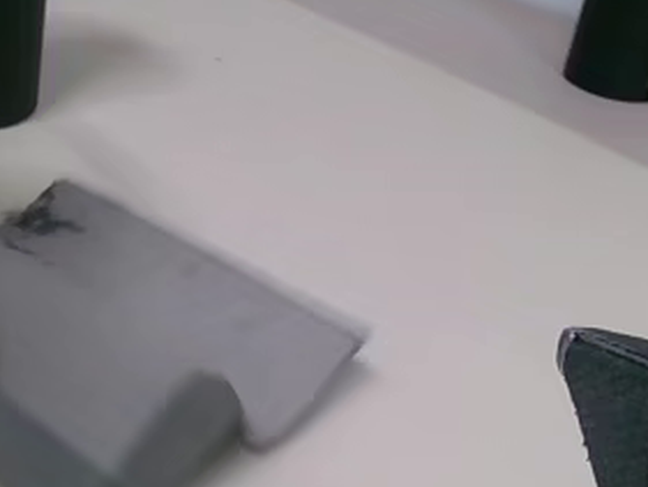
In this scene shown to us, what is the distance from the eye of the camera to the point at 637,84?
57.9cm

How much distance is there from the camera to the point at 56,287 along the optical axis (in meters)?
0.302

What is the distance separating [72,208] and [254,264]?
0.073 meters

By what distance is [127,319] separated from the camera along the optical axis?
296mm

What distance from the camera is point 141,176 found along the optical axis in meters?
0.394

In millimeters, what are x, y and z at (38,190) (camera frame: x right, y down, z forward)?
(-118, -23, 367)

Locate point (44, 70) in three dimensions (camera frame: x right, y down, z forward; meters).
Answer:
(-0.148, -0.093, 0.477)

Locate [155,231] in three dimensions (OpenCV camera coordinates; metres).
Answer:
(-0.064, -0.004, 0.343)

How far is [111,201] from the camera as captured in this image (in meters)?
0.352

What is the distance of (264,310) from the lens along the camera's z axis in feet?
1.038

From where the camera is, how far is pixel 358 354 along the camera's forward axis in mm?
312

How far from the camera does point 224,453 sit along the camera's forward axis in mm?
259

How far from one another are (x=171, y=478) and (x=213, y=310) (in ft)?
0.256

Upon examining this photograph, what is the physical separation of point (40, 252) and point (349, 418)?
0.125 metres

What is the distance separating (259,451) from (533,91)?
378 mm

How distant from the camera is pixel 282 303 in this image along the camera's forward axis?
32.0 centimetres
